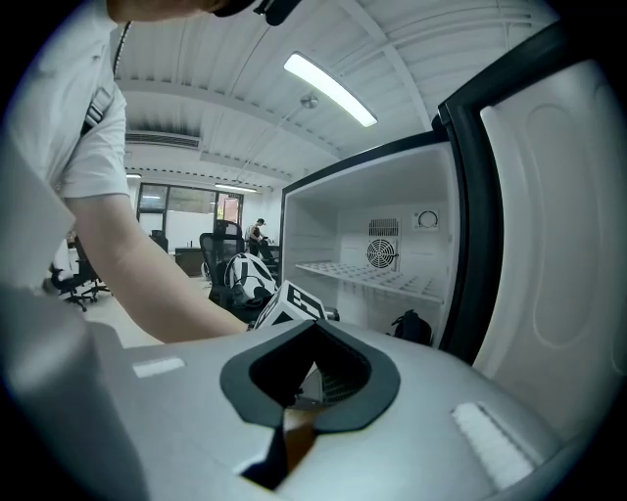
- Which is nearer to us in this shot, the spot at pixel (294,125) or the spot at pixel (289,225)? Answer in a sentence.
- Comparing how far the spot at pixel (294,125) and the spot at pixel (289,225) are from the camera, the nearer is the spot at pixel (289,225).
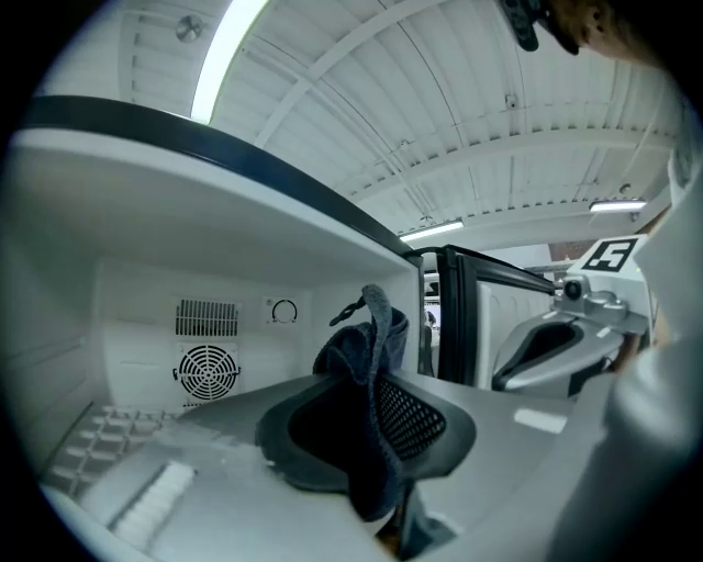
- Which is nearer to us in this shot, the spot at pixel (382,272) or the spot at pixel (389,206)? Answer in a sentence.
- Comparing how far the spot at pixel (382,272) and the spot at pixel (389,206) are from the camera, the nearer is the spot at pixel (382,272).
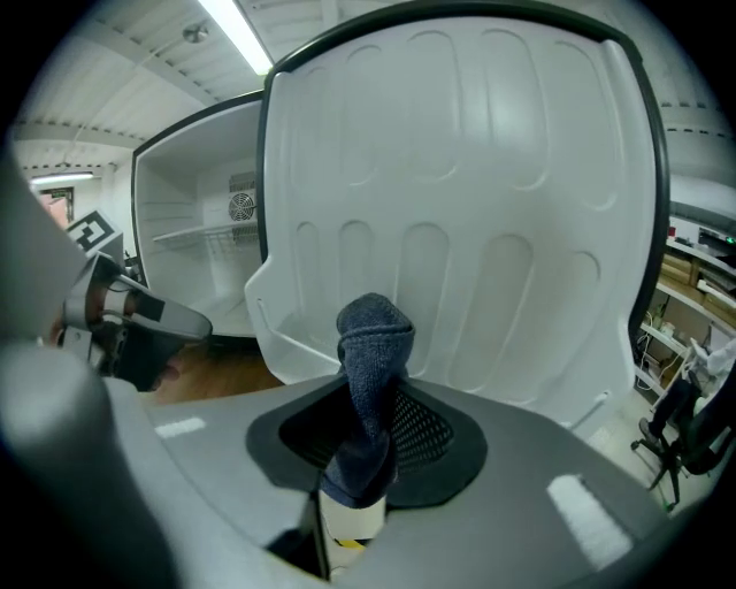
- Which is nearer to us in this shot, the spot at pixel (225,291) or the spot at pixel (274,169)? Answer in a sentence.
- Comparing how far the spot at pixel (225,291) and the spot at pixel (274,169) are from the camera, the nearer is the spot at pixel (274,169).
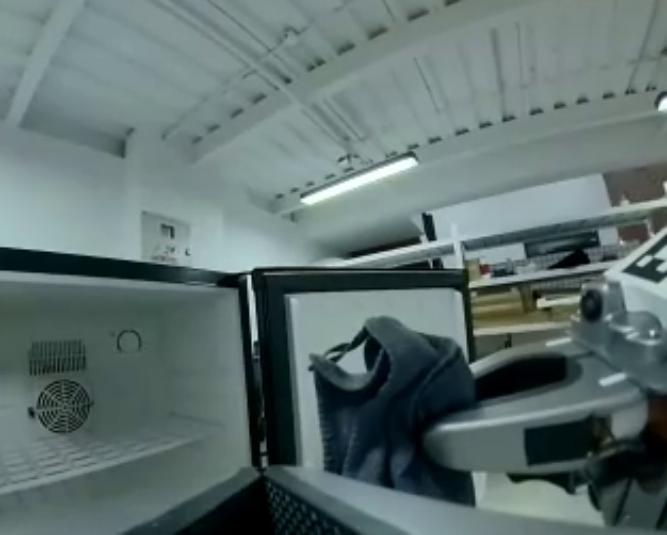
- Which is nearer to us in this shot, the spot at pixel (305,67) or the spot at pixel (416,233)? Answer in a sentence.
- Comparing how far the spot at pixel (305,67) and the spot at pixel (416,233) are from the camera, the nearer is the spot at pixel (305,67).
